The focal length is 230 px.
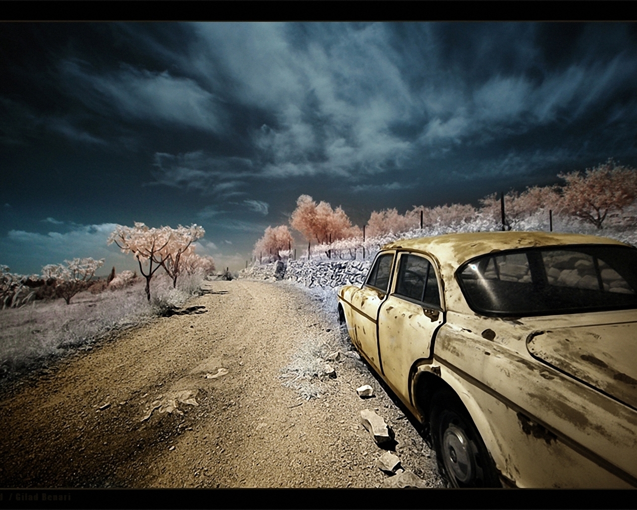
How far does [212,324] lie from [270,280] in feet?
35.5

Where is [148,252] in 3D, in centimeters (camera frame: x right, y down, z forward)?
(-510, -8, 690)

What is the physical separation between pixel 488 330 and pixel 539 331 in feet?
0.70

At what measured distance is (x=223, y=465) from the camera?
71.0 inches

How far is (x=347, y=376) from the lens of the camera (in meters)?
3.05

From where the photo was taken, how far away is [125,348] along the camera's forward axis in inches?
151

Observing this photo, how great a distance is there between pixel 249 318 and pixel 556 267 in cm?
551

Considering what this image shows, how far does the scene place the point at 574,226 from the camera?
10094 millimetres

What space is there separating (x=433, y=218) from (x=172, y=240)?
1302 cm

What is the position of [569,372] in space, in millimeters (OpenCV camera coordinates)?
(1061, 495, 976)

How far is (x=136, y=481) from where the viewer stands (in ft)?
5.77

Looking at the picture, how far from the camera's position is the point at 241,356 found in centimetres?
364

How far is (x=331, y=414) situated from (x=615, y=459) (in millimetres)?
2022

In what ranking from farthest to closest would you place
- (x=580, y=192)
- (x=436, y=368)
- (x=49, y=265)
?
(x=580, y=192)
(x=49, y=265)
(x=436, y=368)

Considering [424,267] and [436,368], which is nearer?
[436,368]

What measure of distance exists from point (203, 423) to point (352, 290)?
7.94ft

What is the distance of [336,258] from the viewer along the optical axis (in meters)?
13.0

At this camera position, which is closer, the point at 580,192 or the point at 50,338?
the point at 50,338

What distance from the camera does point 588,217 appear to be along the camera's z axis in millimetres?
9945

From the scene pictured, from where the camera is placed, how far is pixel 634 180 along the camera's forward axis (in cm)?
845

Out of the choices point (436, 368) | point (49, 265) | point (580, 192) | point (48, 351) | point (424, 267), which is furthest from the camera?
point (580, 192)

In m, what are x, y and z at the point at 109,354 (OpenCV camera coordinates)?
(-3.29, 1.57, 3.63)
